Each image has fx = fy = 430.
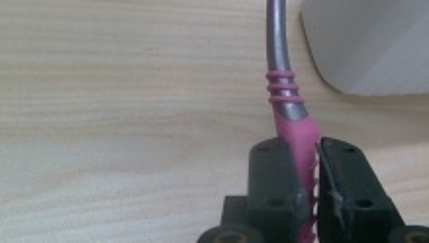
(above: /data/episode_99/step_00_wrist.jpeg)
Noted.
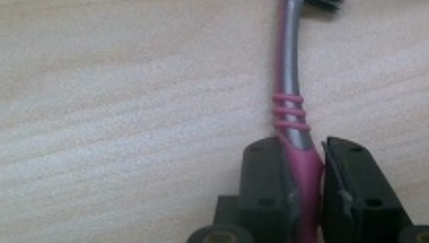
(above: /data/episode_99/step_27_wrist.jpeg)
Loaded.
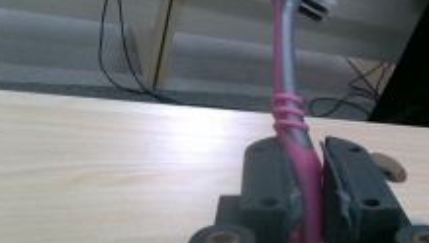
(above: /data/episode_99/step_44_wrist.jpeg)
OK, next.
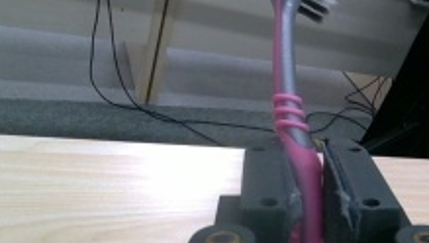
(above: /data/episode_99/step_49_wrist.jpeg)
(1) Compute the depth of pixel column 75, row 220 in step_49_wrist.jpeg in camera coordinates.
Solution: roughly 12.7 inches
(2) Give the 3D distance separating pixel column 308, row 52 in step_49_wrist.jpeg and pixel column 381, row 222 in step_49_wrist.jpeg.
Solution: roughly 63.5 inches
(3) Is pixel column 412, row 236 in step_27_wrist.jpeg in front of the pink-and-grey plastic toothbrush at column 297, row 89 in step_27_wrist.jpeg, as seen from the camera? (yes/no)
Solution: yes
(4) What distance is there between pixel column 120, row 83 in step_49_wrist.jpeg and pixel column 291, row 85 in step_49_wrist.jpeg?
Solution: roughly 57.7 inches
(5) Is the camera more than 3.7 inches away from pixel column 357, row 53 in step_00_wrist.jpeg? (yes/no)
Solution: yes
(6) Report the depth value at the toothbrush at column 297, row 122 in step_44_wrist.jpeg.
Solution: roughly 3.8 inches
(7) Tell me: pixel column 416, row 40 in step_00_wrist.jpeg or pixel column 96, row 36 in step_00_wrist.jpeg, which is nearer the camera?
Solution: pixel column 416, row 40 in step_00_wrist.jpeg
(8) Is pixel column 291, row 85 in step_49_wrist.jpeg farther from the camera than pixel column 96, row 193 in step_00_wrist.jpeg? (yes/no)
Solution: no
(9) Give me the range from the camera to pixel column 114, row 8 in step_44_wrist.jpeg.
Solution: roughly 55.3 inches
